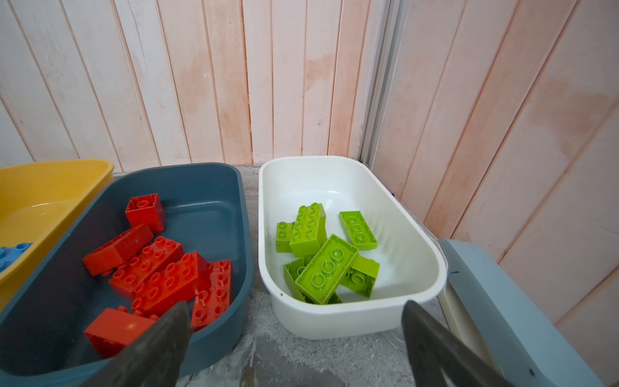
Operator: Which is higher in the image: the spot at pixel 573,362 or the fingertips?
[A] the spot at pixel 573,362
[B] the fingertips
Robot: [B] the fingertips
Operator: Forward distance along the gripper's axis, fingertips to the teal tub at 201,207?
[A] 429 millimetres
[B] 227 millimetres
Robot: [B] 227 millimetres
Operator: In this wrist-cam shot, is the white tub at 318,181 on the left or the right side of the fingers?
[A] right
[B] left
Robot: [A] right
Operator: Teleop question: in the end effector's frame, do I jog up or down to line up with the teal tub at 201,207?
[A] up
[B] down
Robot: [B] down
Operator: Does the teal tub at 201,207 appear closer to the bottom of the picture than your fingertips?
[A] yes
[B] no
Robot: [B] no
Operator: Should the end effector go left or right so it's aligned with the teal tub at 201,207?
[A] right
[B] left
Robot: [B] left
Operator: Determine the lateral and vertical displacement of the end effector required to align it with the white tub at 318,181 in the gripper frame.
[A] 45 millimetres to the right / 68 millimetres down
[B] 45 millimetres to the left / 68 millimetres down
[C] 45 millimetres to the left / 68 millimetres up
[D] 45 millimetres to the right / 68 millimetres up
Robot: [A] 45 millimetres to the right / 68 millimetres down
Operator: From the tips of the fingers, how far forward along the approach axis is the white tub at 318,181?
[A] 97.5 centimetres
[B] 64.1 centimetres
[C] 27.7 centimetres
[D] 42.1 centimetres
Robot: [C] 27.7 centimetres
